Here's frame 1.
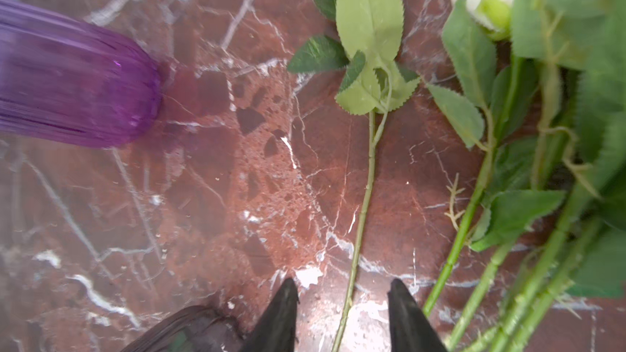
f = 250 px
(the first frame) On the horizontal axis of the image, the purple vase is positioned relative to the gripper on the left.
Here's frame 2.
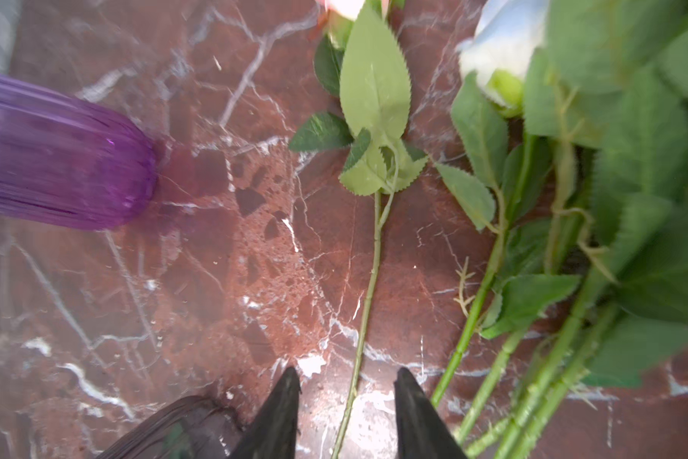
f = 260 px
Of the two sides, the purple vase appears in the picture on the left.
